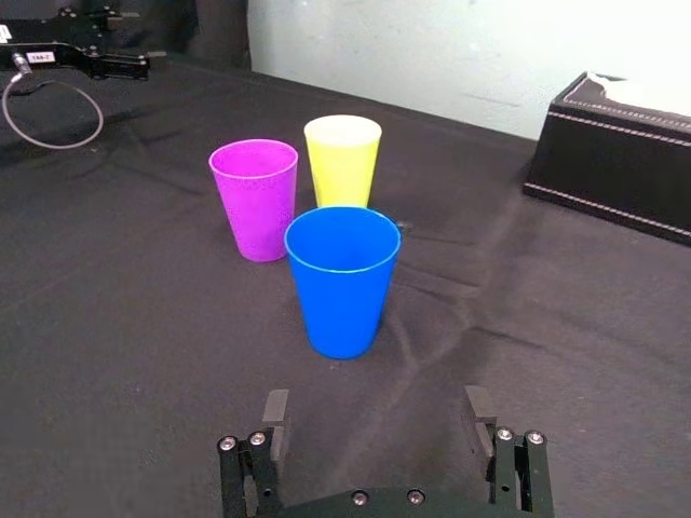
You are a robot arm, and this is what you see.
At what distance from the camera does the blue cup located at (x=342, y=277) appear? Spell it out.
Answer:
Twenty-one centimetres
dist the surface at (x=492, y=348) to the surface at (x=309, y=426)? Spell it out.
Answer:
Thirteen centimetres
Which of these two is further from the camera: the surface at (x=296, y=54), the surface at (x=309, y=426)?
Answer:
The surface at (x=296, y=54)
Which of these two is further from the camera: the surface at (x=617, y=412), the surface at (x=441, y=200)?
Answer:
The surface at (x=441, y=200)
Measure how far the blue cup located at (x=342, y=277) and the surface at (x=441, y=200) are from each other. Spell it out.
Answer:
Twenty-four centimetres
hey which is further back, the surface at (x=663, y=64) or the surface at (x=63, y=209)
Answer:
The surface at (x=663, y=64)
